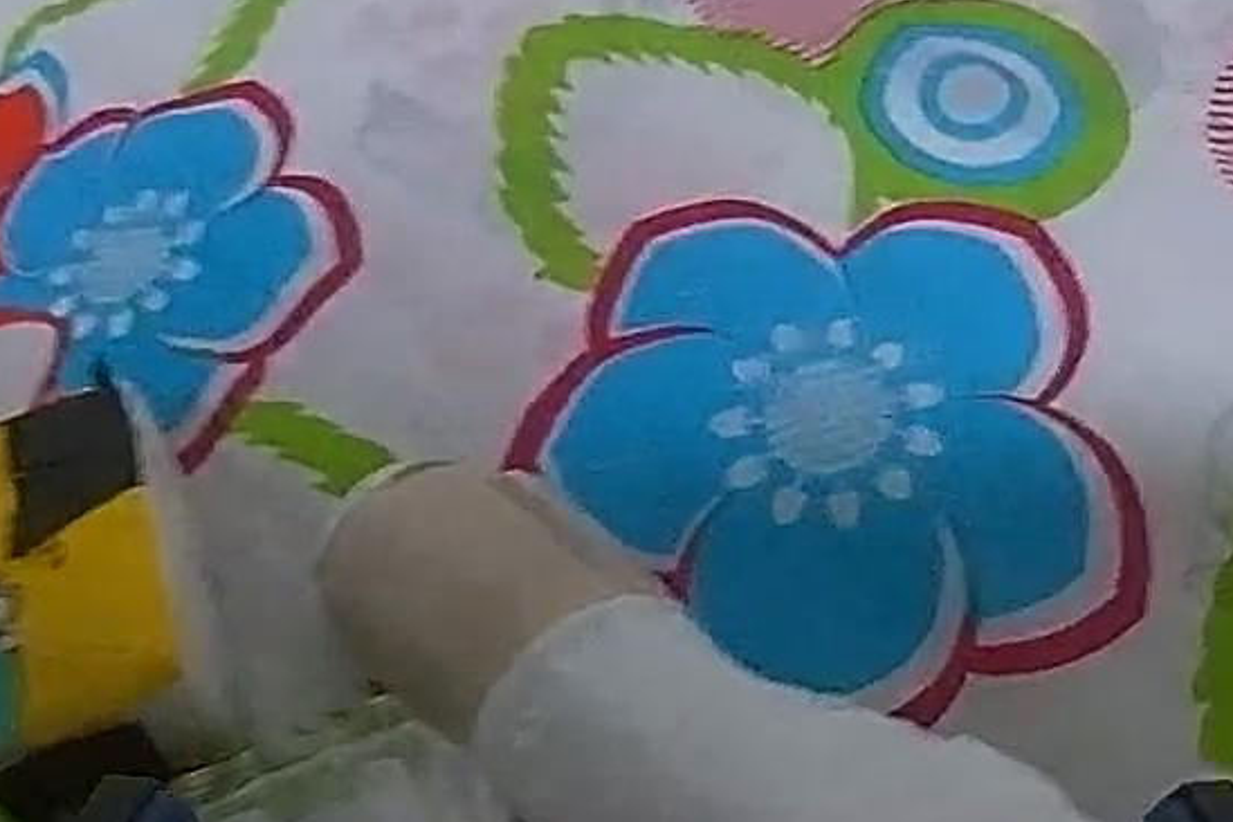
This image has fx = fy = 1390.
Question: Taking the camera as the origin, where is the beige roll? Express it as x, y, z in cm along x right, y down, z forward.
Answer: (-2.3, 1.6, 14.8)

